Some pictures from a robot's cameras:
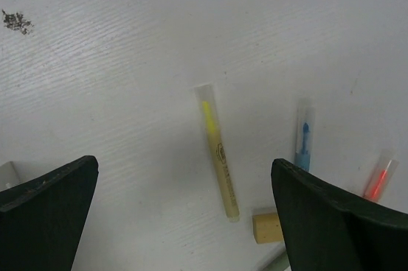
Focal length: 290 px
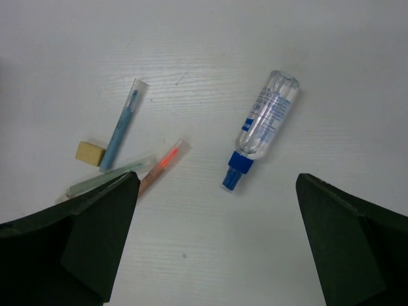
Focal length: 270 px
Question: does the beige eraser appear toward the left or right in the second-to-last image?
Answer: right

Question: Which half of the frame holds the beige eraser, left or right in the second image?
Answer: left

